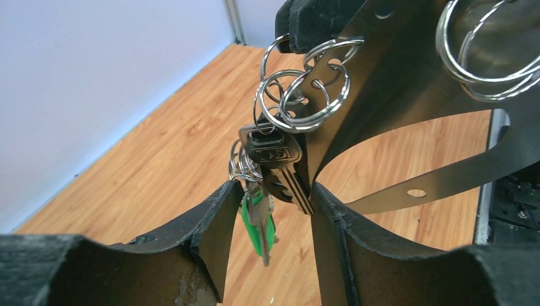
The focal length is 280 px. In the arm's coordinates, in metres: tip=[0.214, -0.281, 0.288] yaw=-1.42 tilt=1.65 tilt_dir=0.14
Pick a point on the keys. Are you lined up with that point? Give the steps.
Keys: pixel (275, 155)
Going straight down, the gripper lands at: (272, 187)
Offset right in the image ~ 0.007 m
Offset up in the image ~ -0.003 m
Image right, in the arm's axes = (cos(yaw), sin(yaw)) = (cos(-1.42), sin(-1.42)) = (0.150, -0.989)
Image up, in the arm's axes = (-sin(yaw), cos(yaw)) = (0.989, 0.150)
Move = offset right * image right + offset up * image up = 0.007 * (0.150, -0.989) + (-0.003) * (0.989, 0.150) = (-0.002, -0.007) m
Target = tip + move = (0.214, -0.281) + (-0.002, -0.007) = (0.212, -0.288) m
Distance to move = sqrt((-0.002)**2 + (-0.007)**2) = 0.007 m
Lined up (within 0.02 m)? 0.007 < 0.02, so yes
